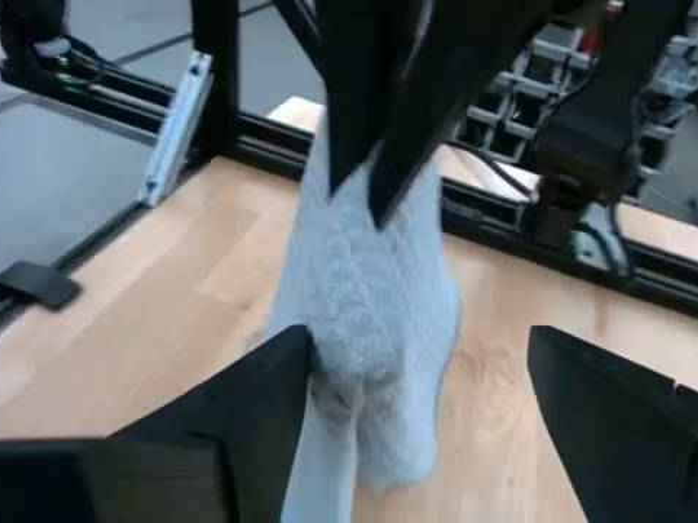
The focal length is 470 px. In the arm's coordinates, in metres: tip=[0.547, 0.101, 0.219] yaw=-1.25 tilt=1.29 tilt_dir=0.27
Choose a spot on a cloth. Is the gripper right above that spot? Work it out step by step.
Cloth: pixel (368, 289)
Where the gripper would land: (407, 383)
Error right in the picture ≈ -0.013 m
Error up in the picture ≈ 0.016 m
Picture right, in the arm's axes = (cos(yaw), sin(yaw)) = (cos(-1.25), sin(-1.25)) = (0.315, -0.949)
Picture up, in the arm's axes = (-sin(yaw), cos(yaw)) = (0.949, 0.315)
Move = error right × picture right + error up × picture up = -0.013 × (0.315, -0.949) + 0.016 × (0.949, 0.315) = (0.011, 0.017) m
Target = tip + move = (0.547, 0.101) + (0.011, 0.017) = (0.558, 0.118) m
Distance to move = √(0.011² + 0.017²) = 0.02025 m
Lined up (within 0.02 m)? 0.02025 ≥ 0.02, so no
